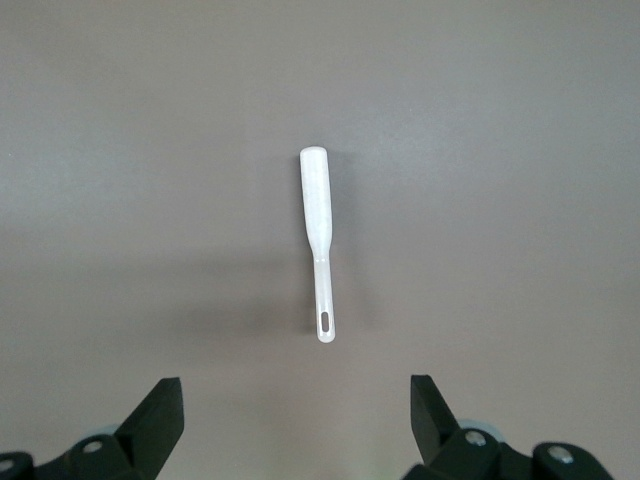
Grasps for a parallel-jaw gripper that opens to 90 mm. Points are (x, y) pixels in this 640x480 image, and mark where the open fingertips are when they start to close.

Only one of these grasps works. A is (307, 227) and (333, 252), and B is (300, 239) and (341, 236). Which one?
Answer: B

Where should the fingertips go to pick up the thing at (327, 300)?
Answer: [[303, 241], [338, 238]]

